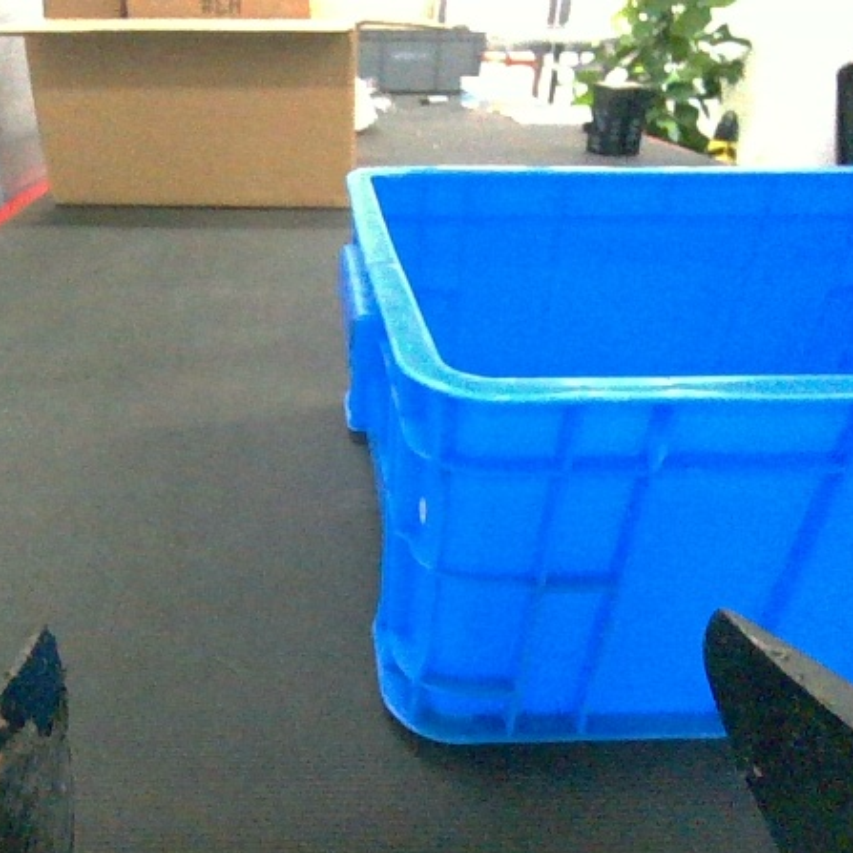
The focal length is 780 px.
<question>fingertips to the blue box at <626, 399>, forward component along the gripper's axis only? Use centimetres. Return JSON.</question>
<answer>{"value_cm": 12.9}</answer>
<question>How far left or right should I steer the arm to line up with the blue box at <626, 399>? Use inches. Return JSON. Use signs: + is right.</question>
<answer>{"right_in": 3.2}</answer>
